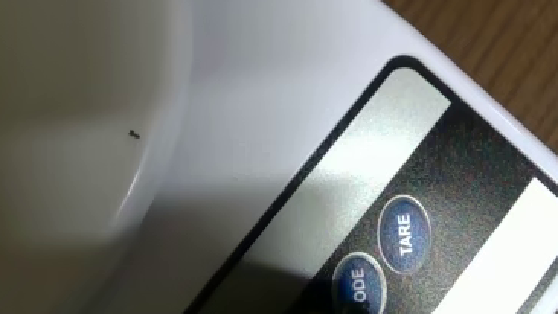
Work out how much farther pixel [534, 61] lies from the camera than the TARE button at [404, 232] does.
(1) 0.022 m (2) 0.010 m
(1)
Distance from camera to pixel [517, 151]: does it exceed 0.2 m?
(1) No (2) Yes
(1)
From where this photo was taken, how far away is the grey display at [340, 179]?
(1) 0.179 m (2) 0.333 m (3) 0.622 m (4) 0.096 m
(4)
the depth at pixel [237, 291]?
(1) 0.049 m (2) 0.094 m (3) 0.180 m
(2)
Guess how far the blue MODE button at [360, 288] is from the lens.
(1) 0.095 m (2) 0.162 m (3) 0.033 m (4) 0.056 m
(1)
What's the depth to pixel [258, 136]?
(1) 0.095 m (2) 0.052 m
(1)
